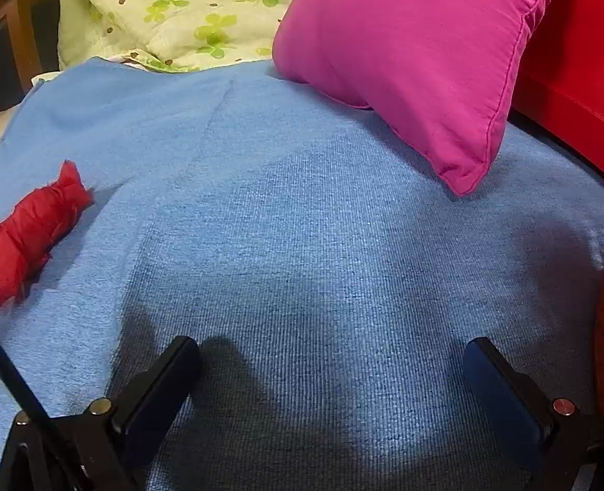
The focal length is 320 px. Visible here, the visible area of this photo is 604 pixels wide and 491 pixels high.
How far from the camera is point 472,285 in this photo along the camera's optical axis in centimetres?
12.8

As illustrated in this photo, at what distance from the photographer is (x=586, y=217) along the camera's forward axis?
0.491 ft

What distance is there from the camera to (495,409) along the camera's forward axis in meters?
0.07

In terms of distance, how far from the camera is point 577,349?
0.10m

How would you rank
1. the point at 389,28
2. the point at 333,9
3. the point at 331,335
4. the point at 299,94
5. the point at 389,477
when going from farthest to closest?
1. the point at 299,94
2. the point at 333,9
3. the point at 389,28
4. the point at 331,335
5. the point at 389,477

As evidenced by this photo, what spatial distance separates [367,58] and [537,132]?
0.19m

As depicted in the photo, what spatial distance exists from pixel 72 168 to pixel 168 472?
196mm

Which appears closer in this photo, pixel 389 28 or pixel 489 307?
pixel 489 307

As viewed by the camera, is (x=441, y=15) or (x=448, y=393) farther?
(x=441, y=15)

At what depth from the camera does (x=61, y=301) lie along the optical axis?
13.5 cm

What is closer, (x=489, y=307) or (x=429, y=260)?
(x=489, y=307)

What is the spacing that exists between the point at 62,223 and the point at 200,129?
0.14 metres

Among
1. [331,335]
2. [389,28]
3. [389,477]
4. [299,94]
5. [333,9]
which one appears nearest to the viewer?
[389,477]

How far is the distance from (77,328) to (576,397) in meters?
0.22

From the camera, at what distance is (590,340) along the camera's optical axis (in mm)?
95

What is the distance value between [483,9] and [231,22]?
2.129ft

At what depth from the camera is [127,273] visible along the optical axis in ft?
0.47

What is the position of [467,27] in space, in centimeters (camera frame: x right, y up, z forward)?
(9.5, 13.0, 13.6)

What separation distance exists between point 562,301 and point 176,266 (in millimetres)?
187

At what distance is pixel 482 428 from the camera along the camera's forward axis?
8.3 cm

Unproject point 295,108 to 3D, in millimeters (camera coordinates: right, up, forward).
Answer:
(-7, 120, 262)

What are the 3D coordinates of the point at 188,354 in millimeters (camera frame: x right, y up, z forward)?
(-39, -37, 99)

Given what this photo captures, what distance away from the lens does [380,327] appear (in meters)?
0.12
